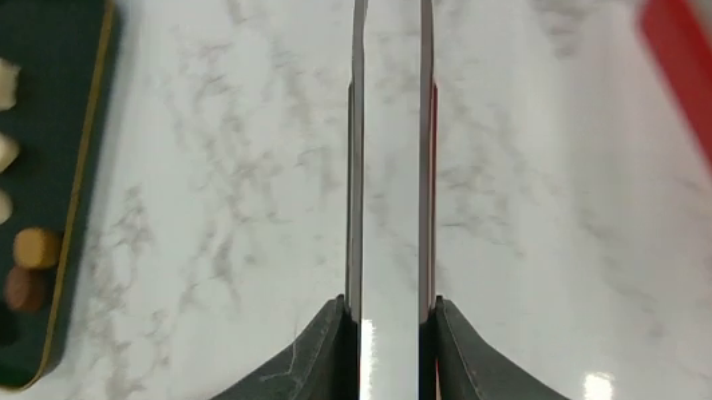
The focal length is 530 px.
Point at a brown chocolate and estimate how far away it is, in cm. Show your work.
Location: (26, 292)
Edges: (25, 269), (25, 311)
Span in pixels = 311 − 269 = 42 px
Physical span ≈ 3.1 cm
Distance = focal length × physical span ÷ span in pixels = 530 × 3.1 ÷ 42 = 39.1 cm
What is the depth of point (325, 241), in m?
0.344
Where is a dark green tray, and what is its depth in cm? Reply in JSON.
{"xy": [48, 23], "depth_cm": 42.1}
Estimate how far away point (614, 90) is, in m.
0.306
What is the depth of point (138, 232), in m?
0.383
